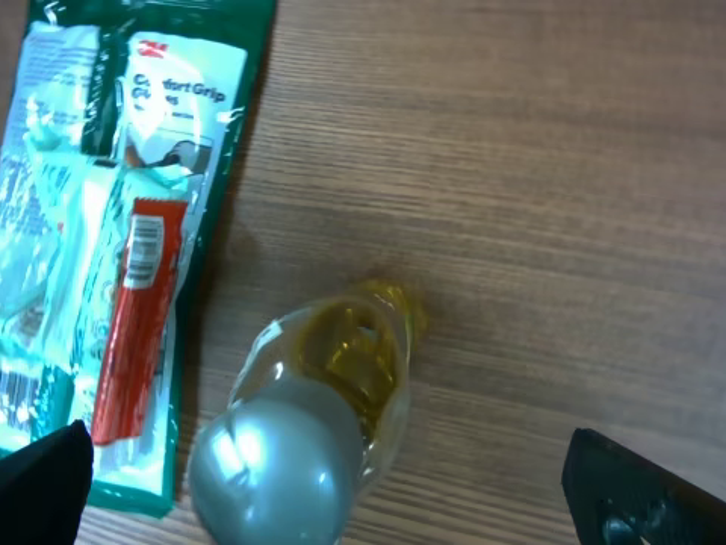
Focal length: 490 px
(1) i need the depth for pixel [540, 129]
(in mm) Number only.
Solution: 234
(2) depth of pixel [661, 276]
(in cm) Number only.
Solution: 23
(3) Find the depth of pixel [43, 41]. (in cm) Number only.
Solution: 25
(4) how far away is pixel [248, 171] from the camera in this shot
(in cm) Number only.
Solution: 25
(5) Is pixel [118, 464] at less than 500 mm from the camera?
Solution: yep
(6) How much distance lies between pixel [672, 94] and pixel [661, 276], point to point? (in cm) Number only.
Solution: 8
